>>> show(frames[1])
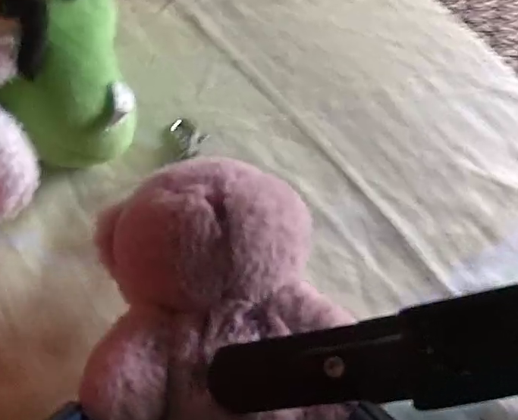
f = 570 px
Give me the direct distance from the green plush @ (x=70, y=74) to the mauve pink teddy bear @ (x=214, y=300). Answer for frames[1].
Approx. 0.126 m.
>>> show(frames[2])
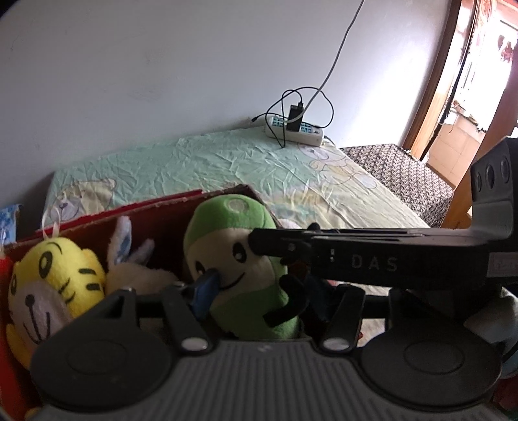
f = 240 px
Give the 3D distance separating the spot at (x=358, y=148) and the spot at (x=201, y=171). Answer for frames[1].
Approx. 0.152 m.
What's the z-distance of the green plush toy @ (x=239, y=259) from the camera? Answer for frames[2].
Approx. 0.150 m.
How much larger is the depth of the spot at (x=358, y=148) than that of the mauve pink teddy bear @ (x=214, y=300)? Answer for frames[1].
Approx. 0.154 m.
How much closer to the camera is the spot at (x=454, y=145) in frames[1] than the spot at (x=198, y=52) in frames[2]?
0.129 m.
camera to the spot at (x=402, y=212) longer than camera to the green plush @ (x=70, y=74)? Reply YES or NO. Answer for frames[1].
YES.
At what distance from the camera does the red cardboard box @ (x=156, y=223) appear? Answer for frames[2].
Approx. 0.220 m.
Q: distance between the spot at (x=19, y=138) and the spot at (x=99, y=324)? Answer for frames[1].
Approx. 0.075 m.
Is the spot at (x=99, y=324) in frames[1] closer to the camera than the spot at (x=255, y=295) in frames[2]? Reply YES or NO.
NO.
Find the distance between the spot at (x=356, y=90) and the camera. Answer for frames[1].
Approx. 0.322 m.
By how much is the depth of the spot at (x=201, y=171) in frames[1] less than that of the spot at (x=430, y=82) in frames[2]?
0.844 m.
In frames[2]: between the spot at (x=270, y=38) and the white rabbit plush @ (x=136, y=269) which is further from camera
The spot at (x=270, y=38).
